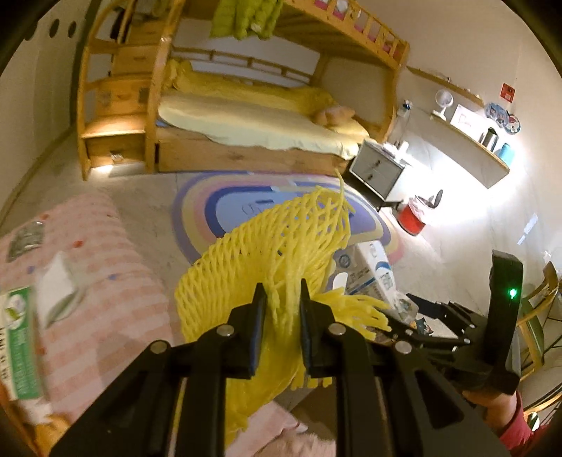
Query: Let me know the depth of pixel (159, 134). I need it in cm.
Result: roughly 93.7 centimeters
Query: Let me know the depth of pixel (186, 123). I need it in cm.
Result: roughly 94.4 centimeters
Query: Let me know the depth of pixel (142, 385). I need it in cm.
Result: roughly 4.7 centimeters
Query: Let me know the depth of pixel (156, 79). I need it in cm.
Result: roughly 71.0 centimeters
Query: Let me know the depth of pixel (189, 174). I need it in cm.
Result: roughly 116.9 centimeters
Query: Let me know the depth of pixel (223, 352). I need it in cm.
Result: roughly 6.8 centimeters
